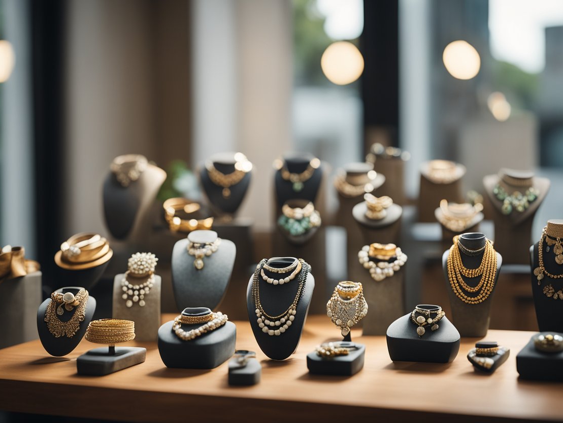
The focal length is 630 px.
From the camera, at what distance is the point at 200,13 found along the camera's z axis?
170 inches

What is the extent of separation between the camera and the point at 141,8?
4411mm

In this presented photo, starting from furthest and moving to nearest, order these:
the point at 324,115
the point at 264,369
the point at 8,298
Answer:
1. the point at 324,115
2. the point at 8,298
3. the point at 264,369

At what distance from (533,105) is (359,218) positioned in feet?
6.32

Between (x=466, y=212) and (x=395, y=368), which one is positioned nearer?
(x=395, y=368)

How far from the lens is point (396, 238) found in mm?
2590

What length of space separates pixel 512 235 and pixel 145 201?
1.63 m

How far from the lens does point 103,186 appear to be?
301cm

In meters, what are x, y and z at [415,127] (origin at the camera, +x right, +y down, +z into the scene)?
(0.88, -0.55, 4.15)

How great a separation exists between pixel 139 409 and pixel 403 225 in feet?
5.01

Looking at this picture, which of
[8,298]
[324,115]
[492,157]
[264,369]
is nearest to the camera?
[264,369]

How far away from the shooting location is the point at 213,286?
241cm

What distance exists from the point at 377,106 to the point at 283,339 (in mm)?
2413

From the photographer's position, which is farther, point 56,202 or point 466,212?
point 56,202

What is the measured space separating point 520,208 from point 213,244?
4.06 ft

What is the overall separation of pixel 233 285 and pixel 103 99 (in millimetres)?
1954

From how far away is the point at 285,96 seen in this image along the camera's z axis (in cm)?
441

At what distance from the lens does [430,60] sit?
4137 millimetres

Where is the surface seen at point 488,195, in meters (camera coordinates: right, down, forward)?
(0.87, -0.07, 2.67)

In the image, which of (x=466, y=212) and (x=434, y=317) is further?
(x=466, y=212)

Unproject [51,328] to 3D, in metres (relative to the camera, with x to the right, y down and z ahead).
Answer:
(-0.80, 0.40, 2.19)

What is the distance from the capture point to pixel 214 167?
9.92 feet

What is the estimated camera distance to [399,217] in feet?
8.35
